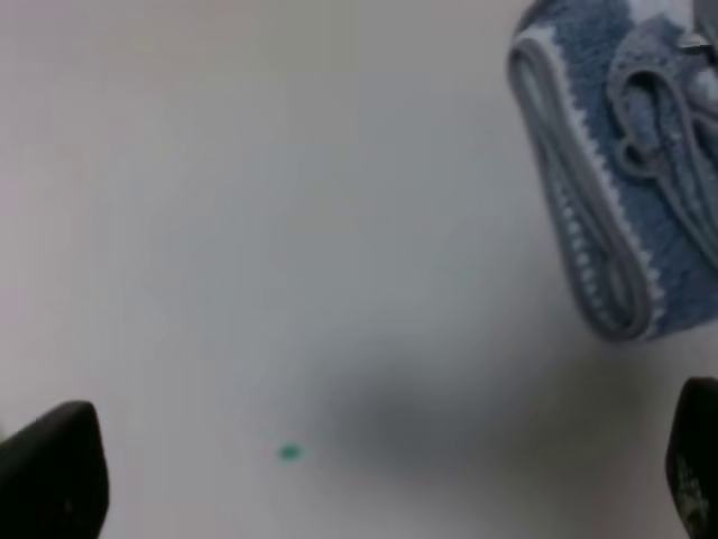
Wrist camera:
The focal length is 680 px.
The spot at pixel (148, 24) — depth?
approx. 29.8 centimetres

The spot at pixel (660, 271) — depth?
approx. 31.1 centimetres

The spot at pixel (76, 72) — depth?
approx. 29.0 centimetres

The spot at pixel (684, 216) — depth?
approx. 31.3 centimetres

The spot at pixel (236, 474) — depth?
approx. 29.3 centimetres

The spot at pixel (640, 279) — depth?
approx. 31.3 centimetres

